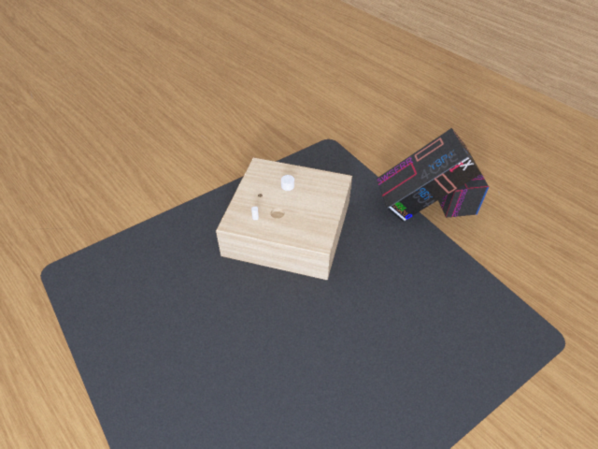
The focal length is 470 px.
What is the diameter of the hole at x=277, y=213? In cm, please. 1.3 cm
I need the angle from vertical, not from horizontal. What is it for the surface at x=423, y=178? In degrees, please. 49°
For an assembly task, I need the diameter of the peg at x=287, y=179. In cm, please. 1.2 cm
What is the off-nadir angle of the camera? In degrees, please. 41°
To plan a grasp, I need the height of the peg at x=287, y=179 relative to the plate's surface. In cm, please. 0.8 cm
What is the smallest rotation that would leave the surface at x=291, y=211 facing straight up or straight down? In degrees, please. 0°
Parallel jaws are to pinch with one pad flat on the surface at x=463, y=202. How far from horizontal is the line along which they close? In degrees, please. 0°
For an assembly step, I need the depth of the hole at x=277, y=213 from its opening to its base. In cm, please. 0.4 cm
